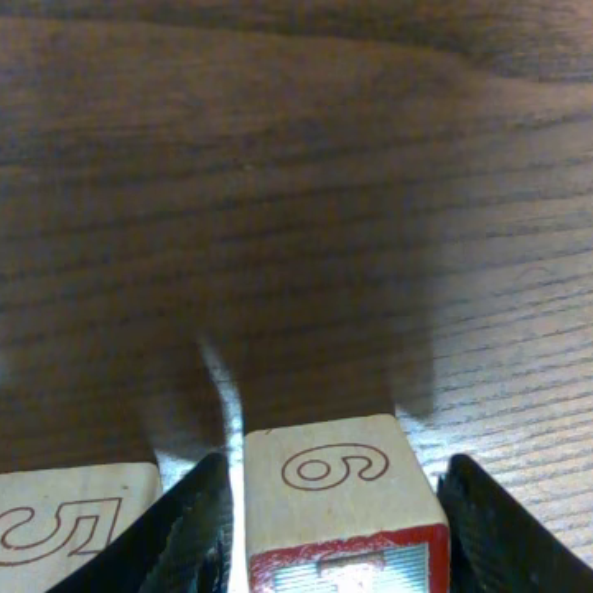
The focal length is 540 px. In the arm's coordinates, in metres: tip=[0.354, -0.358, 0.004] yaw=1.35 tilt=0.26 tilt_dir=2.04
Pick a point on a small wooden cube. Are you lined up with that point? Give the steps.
Small wooden cube: pixel (348, 524)
Spot straight below the gripper: (326, 486)
Offset right in the picture: about 0.001 m
Offset up in the picture: about 0.006 m, after correcting for the viewing angle (in raw pixels, the point is below the landing spot)
Picture right, in the arm's axes = (cos(yaw), sin(yaw)) = (cos(1.35), sin(1.35)) = (0.219, 0.976)
Picture up, in the arm's axes = (-sin(yaw), cos(yaw)) = (-0.976, 0.219)
Move = offset right * picture right + offset up * picture up = 0.001 * (0.219, 0.976) + 0.006 * (-0.976, 0.219) = (-0.006, 0.002) m
Target = tip + move = (0.354, -0.358) + (-0.006, 0.002) = (0.348, -0.356) m
Length of the move = sqrt((-0.006)^2 + 0.002^2) = 0.006 m
Lined up (within 0.02 m)? 0.006 < 0.02, so yes
